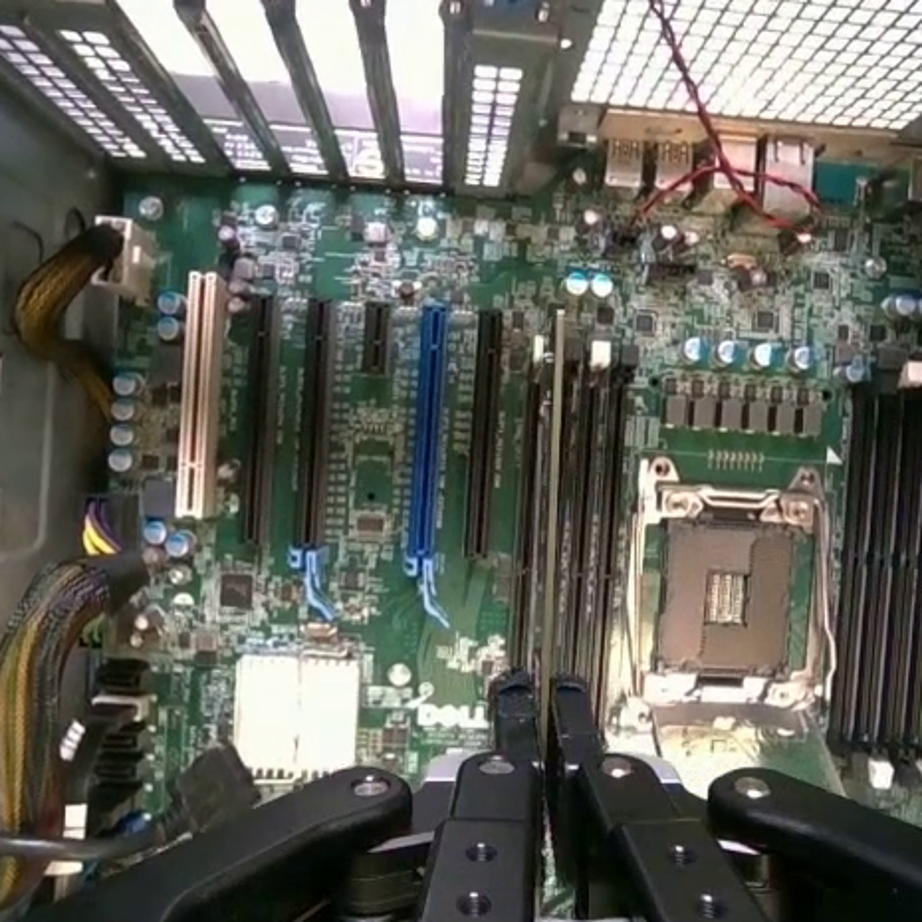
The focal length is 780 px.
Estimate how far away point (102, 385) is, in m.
0.28
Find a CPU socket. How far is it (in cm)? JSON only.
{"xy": [734, 583], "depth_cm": 29.4}
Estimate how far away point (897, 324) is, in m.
0.30
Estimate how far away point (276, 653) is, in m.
0.29
